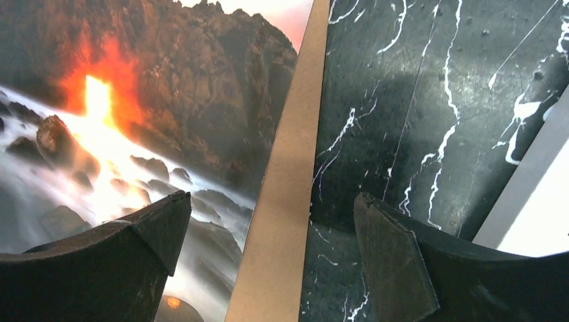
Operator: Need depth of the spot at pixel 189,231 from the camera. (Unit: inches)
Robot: 8.5 inches
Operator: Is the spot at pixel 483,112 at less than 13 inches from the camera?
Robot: yep
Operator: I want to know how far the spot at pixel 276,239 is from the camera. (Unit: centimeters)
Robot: 19.1 centimeters
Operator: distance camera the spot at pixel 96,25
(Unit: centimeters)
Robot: 20.6 centimeters
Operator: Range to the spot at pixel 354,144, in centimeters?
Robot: 16.3 centimeters
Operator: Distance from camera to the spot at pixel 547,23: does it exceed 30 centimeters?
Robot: nope
